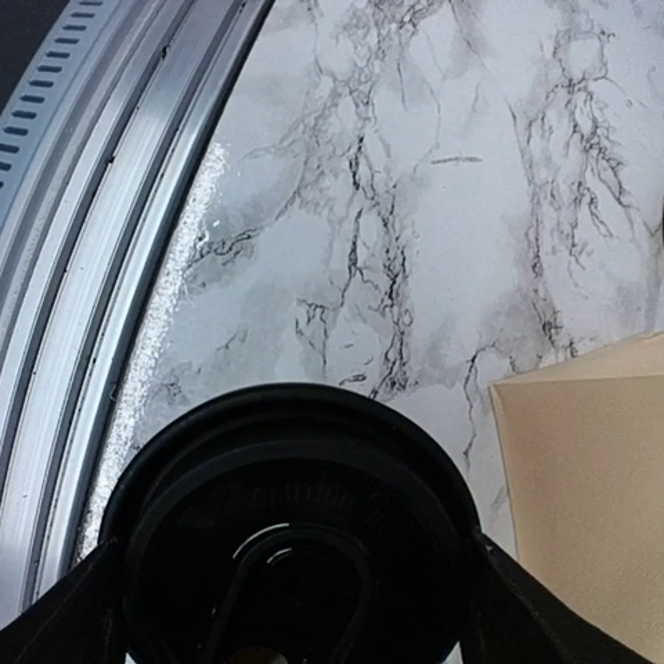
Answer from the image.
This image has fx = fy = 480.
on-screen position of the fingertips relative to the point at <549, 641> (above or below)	above
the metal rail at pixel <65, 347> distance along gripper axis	125 millimeters
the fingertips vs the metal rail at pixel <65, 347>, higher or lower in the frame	lower
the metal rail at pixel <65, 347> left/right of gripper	left
